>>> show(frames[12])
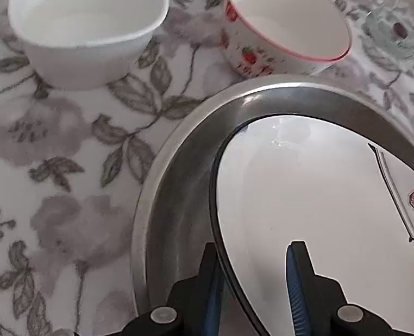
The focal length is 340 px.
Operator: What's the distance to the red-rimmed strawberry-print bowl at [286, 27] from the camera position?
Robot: Depth: 29.8 centimeters.
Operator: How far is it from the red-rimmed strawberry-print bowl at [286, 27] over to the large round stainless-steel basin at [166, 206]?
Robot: About 23.2 centimeters.
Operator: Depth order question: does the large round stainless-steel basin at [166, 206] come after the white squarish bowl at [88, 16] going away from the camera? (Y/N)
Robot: N
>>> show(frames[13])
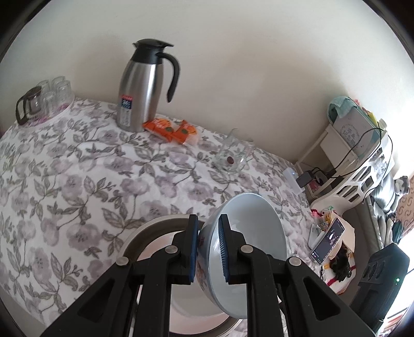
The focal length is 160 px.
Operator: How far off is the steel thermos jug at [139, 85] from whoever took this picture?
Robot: I'd say 33.3 centimeters.
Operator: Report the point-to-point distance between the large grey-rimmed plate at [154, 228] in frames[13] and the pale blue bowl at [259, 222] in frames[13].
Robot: The distance is about 16.2 centimeters.
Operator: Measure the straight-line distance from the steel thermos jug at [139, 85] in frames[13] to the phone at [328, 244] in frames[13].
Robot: Around 73.5 centimeters.
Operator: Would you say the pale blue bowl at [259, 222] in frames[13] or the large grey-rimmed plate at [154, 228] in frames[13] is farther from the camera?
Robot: The large grey-rimmed plate lies farther out.
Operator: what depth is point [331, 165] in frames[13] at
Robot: Depth: 72.8 centimeters.
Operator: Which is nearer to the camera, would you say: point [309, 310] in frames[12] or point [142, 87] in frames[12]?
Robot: The closer one is point [309, 310] in frames[12].
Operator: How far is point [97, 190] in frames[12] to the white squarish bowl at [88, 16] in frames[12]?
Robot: It's about 15.5 centimeters.
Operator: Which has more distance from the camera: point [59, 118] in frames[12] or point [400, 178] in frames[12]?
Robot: The more distant is point [59, 118] in frames[12].
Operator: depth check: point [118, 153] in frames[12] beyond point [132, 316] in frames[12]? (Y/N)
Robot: Y
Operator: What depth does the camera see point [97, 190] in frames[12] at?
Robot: I'd estimate 20.5 centimeters.
